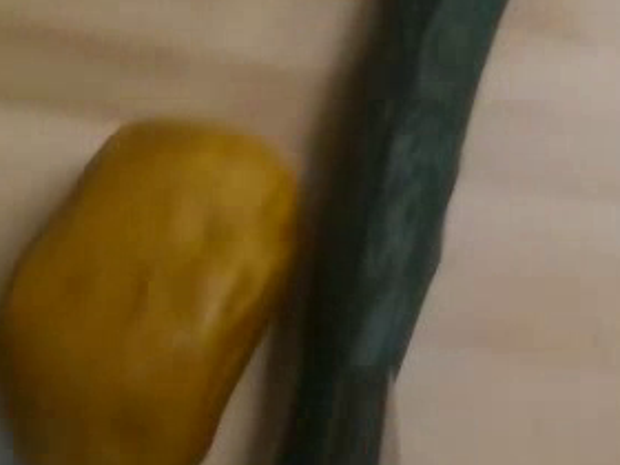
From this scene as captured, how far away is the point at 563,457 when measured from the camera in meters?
0.367

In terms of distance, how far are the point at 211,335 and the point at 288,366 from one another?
4.3 centimetres

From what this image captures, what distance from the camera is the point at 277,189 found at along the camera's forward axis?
0.344m

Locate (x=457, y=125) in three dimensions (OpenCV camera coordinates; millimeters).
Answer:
(40, -29, 361)

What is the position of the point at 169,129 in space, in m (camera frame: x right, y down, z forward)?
(-0.035, -0.026, 0.344)

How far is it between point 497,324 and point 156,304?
0.336ft

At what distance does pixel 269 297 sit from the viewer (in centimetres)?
33.6

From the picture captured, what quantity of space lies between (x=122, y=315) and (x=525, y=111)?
0.454ft

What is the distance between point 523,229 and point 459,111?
0.043 metres

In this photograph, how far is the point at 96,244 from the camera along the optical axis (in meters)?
0.327

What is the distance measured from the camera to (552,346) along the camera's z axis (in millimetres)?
374

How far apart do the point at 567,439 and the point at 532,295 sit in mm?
41

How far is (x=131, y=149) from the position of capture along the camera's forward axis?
34.0cm

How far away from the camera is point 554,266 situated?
380 millimetres

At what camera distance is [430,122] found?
14.08 inches

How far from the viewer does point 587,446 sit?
0.369 m

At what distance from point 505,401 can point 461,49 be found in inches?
3.86

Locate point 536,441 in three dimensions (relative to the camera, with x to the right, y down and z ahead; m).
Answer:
(0.062, 0.058, 0.367)
